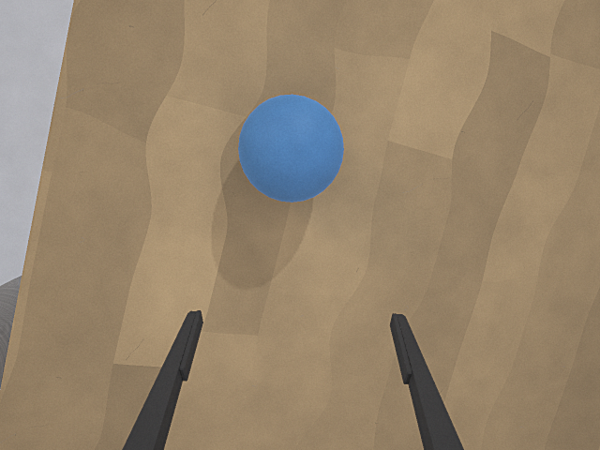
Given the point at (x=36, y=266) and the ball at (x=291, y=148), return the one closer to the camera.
The ball at (x=291, y=148).
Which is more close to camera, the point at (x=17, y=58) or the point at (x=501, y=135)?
The point at (x=501, y=135).
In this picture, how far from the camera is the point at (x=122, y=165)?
Approximately 21.9 centimetres.
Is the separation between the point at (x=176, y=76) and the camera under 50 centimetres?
Yes.
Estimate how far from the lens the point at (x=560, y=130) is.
Approximately 26.1 centimetres.
